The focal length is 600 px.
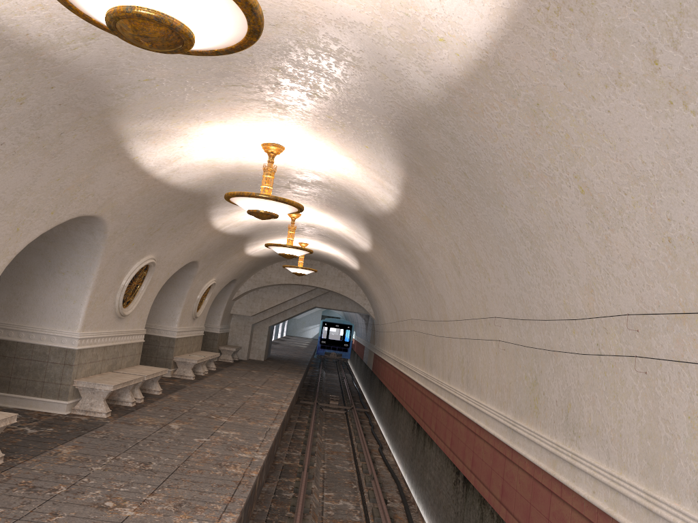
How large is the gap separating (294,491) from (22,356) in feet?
15.8

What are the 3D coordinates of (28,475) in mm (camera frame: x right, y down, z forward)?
(-3167, 2122, 5983)

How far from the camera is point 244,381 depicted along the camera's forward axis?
16.4 m

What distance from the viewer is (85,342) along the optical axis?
31.0 feet

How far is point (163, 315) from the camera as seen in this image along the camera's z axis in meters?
15.2

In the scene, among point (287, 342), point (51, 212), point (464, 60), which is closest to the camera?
point (464, 60)

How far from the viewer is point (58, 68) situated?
15.7 ft

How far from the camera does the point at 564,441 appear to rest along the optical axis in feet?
14.8

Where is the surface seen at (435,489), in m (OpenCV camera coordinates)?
(1.32, 3.47, 9.20)

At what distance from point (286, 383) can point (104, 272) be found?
8.59 meters

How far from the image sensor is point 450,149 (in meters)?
4.91

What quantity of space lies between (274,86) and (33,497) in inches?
170

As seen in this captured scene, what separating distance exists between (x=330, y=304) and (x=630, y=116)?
859 inches

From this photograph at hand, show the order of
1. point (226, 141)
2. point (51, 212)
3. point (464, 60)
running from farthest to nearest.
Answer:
point (226, 141)
point (51, 212)
point (464, 60)

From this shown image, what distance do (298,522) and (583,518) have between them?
493cm

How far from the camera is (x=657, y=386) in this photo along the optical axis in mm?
3239

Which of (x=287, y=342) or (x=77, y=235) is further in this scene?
(x=287, y=342)

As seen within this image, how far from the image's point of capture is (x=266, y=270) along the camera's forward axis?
21.9m

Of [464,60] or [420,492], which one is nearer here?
[464,60]

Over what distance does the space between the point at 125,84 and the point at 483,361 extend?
470 centimetres

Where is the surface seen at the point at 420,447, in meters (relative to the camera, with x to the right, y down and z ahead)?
(1.30, 3.36, 10.94)

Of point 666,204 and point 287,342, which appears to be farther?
point 287,342

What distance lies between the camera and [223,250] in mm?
14912
